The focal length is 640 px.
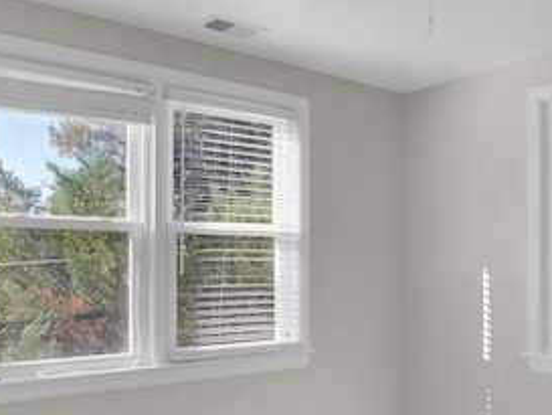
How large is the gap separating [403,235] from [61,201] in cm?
226

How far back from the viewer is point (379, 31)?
3.24m

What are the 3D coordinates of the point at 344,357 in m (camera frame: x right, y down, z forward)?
(0.43, 0.94, 3.93)

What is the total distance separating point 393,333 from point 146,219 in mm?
1900

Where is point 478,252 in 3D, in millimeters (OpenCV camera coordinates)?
(1214, 272, 3810)

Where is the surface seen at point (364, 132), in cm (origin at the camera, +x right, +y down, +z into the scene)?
(57, -47, 415)

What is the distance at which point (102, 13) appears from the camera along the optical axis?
3077 mm

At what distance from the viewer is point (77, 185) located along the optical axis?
3.03m

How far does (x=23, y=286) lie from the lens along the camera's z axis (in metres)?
2.84

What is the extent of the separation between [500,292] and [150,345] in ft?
6.55

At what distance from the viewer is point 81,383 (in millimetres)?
2902

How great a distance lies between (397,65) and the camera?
378 centimetres

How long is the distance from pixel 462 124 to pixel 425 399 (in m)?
1.76

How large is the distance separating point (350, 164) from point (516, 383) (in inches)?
64.2

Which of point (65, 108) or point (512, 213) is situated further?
point (512, 213)

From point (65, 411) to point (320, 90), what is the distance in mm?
2300

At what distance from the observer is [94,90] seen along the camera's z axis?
3.10 m

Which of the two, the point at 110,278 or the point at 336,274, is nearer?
the point at 110,278

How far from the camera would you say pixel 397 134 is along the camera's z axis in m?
4.33

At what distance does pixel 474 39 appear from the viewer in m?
3.32

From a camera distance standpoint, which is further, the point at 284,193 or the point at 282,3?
the point at 284,193
